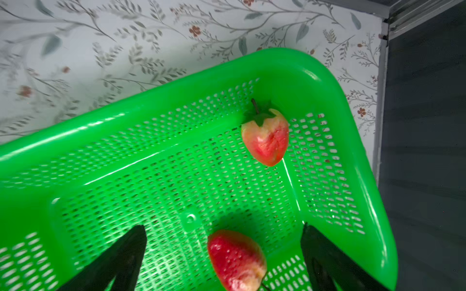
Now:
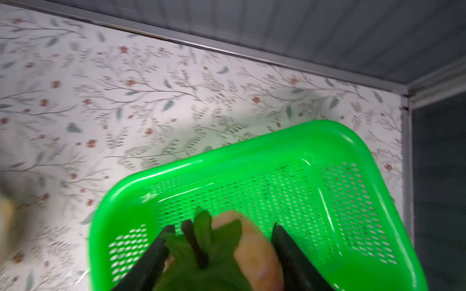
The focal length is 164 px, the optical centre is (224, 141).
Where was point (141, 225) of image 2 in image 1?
[28, 236]
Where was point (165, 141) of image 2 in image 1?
[56, 105]
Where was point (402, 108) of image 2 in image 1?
[381, 36]
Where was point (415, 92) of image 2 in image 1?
[396, 15]
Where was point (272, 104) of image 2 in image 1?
[219, 36]
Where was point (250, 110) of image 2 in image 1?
[188, 47]
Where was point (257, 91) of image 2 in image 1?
[195, 16]
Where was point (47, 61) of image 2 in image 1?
out of view
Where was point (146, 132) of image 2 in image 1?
[20, 93]
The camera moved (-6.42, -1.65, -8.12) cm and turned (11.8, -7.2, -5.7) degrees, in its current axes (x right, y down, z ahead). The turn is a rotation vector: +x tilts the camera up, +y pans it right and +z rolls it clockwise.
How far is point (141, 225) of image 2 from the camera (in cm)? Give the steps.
In image 1: (28, 236)
Lens distortion: small, but non-square pixels can throw off triangulation
Estimated depth ~ 26.1 cm
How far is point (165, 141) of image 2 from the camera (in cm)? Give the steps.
In image 1: (56, 105)
Lens distortion: small
Without the rotation = (56, 105) rotated by (-11.8, 7.2, 5.7) degrees = (100, 128)
Parallax in x = 100 - 165 = -65 px
Pixels from centre = 100 - 224 = -124 px
Depth = (focal length * move right - pixels from centre * move ahead) / parallax = (164 * (-6.42) - (-124) * (-8.12)) / (-65) = (-1052.88 - 1006.88) / (-65) = -2059.76 / (-65) = 31.7 cm
